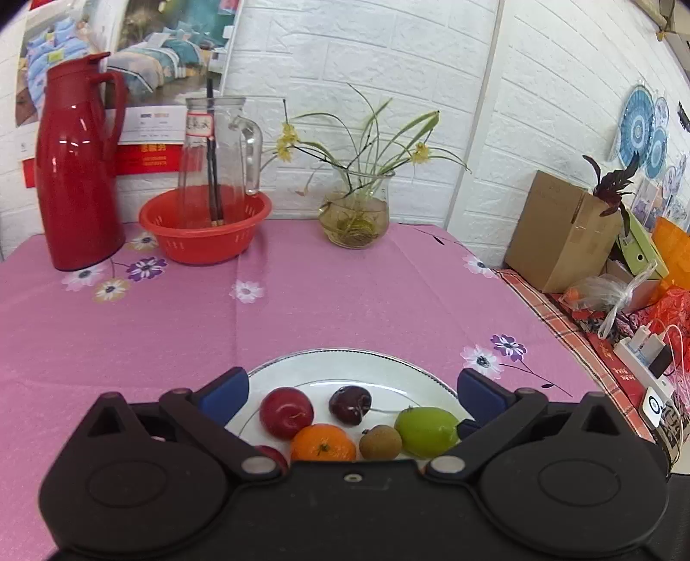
> How far away from the viewer does the point at (x=343, y=499) sit? Reply in plain English.
About 51 mm from the camera.
> Could you estimate how much farther the point at (x=432, y=134) is from the camera than the point at (x=193, y=373)? Reply in plain English.
Roughly 264 mm.
> How much is the distance from the point at (x=432, y=134) to the point at (x=157, y=516)? Reply in plain English.
Estimated: 600 mm.
> Which is closer to where the photo was taken from, the point at (x=285, y=403) or the point at (x=624, y=310)? Reply in plain English.
The nearer one is the point at (x=285, y=403).
> How much distance separates the camera from the point at (x=157, y=516)? Reply in plain English.
Its depth is about 38 mm.
